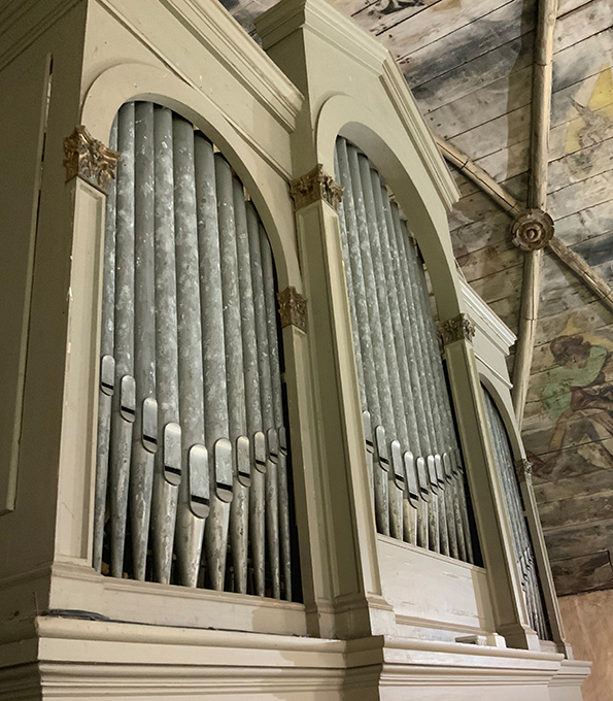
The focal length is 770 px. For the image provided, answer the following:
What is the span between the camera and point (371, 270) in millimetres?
4523

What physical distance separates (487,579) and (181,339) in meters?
2.69

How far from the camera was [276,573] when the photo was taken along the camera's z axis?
116 inches

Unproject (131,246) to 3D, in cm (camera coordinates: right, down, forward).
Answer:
(-64, -38, 282)

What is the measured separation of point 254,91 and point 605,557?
797cm

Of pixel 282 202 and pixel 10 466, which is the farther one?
pixel 282 202

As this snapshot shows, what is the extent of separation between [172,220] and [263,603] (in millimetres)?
1524

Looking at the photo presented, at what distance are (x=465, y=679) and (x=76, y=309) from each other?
2.33m

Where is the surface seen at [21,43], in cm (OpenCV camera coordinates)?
(-118, -127, 320)

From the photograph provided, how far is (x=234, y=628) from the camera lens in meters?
2.57

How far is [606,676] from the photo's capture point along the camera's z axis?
9.05 m

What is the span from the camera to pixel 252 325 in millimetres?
3363

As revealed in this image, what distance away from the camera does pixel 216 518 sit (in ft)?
8.92

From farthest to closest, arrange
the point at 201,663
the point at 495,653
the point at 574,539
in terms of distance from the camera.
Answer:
the point at 574,539 > the point at 495,653 > the point at 201,663

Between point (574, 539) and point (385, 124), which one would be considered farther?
point (574, 539)

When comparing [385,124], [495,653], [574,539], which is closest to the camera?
[495,653]

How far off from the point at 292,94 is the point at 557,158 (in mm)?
5115

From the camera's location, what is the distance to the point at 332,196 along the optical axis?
3959mm

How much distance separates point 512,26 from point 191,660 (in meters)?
6.87

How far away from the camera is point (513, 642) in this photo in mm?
4457

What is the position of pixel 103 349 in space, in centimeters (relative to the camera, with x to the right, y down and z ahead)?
(-67, 0, 254)

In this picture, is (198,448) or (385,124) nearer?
(198,448)

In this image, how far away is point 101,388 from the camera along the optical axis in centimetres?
246
